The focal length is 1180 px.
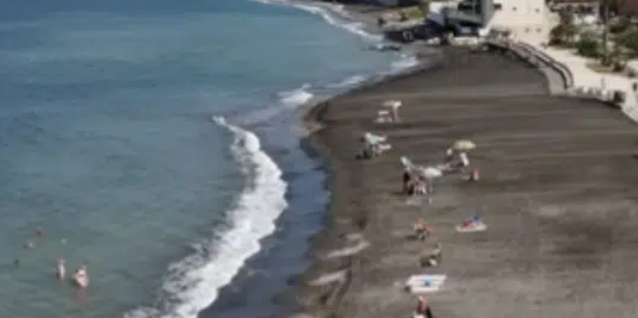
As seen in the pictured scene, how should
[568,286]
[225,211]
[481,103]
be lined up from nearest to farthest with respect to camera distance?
[568,286] → [225,211] → [481,103]

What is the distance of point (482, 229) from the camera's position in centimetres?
4097

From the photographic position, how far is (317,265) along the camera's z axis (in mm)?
38890

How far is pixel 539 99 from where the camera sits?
262 ft

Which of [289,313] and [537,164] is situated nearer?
[289,313]

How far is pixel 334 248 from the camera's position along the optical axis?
40.8m

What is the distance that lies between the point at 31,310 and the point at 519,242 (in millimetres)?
15782

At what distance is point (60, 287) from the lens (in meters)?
36.6

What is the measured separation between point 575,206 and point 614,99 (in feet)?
105

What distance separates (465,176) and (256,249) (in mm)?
13068

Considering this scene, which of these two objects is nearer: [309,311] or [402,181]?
[309,311]

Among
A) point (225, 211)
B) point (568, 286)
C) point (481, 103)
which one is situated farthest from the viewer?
point (481, 103)

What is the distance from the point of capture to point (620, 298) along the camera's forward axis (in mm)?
31858

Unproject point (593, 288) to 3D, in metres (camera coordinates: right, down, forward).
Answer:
(7.69, 3.64, 32.92)

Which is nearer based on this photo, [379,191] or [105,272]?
[105,272]

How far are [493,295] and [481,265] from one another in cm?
334

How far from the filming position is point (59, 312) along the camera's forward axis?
1347 inches

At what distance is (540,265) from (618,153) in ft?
68.8

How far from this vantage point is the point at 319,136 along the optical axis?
67026 mm

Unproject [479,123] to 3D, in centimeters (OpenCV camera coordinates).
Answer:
(939, -208, 6867)

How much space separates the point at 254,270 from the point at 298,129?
32841 mm

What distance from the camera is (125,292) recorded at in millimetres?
36128

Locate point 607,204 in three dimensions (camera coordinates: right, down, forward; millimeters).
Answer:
(10761, 1693, 43860)
